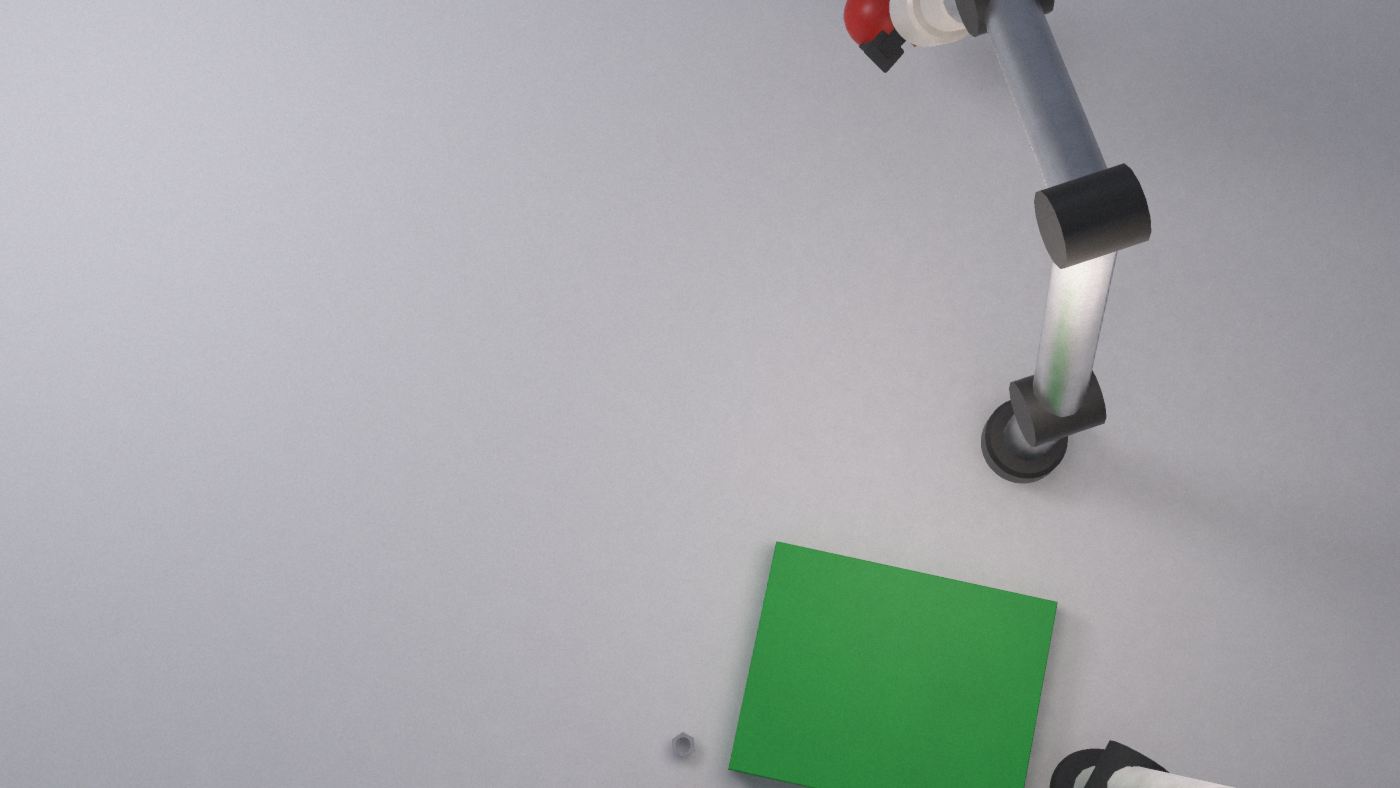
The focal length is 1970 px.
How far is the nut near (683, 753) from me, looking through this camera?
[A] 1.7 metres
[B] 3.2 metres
A
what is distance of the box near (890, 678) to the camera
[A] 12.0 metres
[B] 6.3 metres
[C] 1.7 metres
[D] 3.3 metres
C
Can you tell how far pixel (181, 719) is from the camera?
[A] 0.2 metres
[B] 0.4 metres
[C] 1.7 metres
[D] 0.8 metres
C
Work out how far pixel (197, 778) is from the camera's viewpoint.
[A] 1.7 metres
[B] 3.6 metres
A
